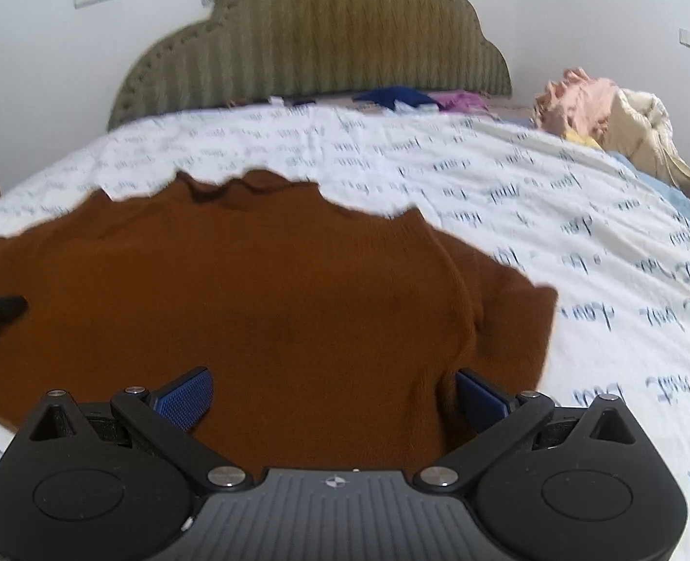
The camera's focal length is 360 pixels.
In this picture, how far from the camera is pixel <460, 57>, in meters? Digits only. 1.544
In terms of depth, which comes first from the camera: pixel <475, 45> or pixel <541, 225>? pixel <541, 225>
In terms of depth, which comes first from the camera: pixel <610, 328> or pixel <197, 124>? pixel <610, 328>
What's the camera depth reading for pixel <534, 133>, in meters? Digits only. 0.524
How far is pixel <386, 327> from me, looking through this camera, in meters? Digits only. 0.189
